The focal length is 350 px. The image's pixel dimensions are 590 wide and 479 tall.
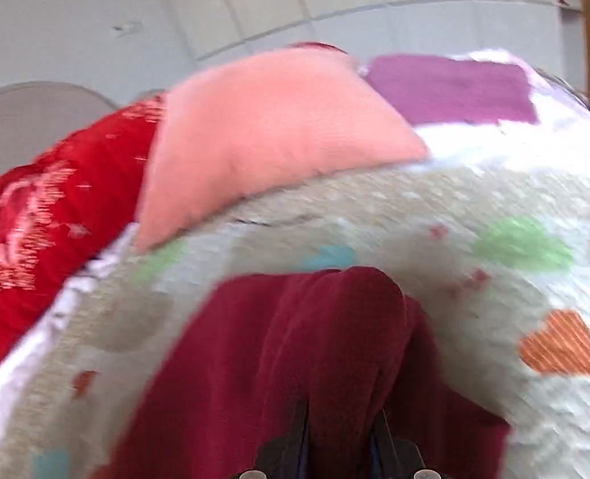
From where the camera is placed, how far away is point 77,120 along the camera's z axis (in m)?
1.430

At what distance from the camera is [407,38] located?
5.037 ft

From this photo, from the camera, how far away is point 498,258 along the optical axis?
25.3 cm

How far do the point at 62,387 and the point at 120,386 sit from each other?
0.401 ft

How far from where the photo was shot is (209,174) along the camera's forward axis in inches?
17.55

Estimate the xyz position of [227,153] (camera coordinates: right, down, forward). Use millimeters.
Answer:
(-86, -113, 439)

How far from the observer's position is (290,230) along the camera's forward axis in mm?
392

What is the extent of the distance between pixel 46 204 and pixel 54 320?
20.7 centimetres

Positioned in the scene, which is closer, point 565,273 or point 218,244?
point 565,273

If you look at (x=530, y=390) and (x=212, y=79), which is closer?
(x=530, y=390)

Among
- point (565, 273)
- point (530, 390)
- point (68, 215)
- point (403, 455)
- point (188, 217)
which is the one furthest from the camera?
point (68, 215)

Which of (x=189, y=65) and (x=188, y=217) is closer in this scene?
(x=188, y=217)

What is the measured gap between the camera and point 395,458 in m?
0.074

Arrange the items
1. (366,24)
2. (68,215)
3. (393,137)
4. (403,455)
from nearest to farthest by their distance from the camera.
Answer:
(403,455) < (393,137) < (68,215) < (366,24)

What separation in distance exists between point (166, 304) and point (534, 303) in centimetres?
36.2

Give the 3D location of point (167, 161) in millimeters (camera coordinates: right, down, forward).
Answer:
(-177, -116, 466)

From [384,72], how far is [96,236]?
0.667 meters

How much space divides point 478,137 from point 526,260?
11.17 inches

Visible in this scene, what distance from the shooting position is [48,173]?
574mm

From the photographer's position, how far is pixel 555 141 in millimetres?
396

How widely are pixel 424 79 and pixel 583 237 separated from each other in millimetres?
503

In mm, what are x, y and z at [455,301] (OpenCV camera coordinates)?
(118, 42, 239)

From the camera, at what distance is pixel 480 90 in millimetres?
538
